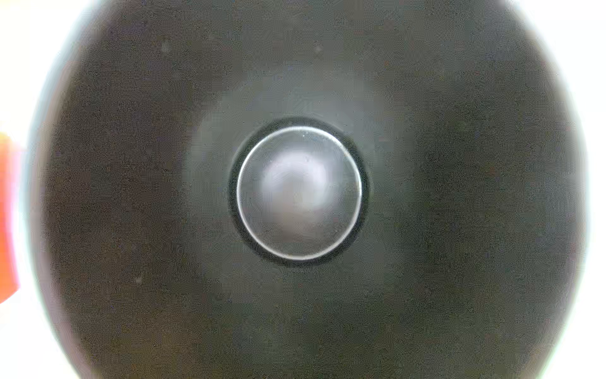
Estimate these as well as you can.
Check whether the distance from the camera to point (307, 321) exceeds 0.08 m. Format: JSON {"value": true}
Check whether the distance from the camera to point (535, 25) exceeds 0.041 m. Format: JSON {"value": true}
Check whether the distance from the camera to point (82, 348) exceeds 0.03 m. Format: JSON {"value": true}
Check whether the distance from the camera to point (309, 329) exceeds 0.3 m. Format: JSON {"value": false}
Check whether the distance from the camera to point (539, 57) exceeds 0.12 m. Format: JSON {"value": false}
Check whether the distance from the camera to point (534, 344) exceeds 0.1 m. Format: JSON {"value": false}
